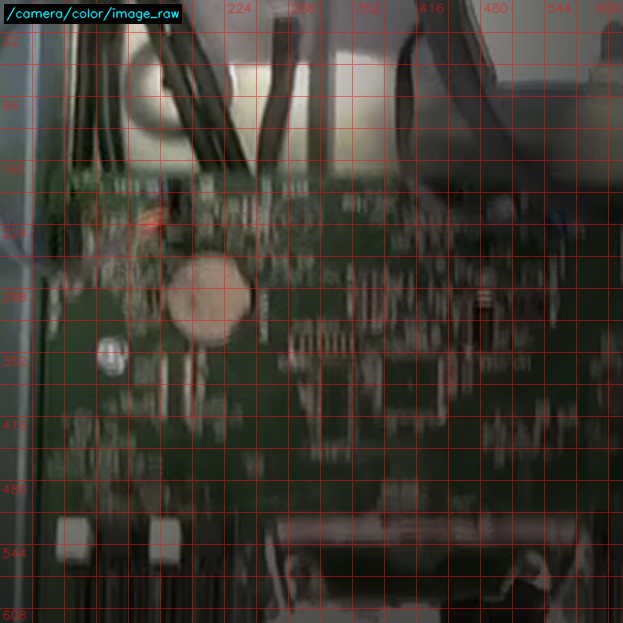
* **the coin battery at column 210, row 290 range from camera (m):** 0.231
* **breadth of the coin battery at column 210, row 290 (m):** 0.020
